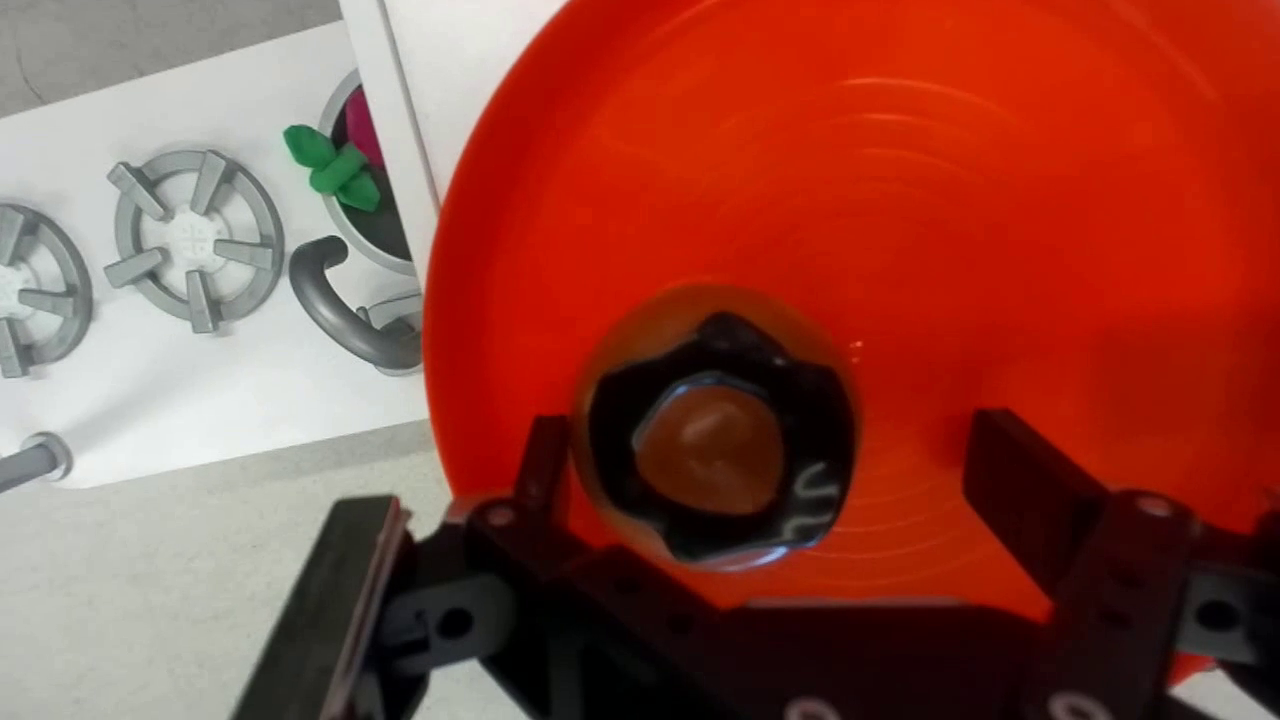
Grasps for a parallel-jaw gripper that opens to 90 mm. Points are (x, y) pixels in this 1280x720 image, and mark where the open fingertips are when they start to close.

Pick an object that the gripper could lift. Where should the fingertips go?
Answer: [[282, 163], [363, 156]]

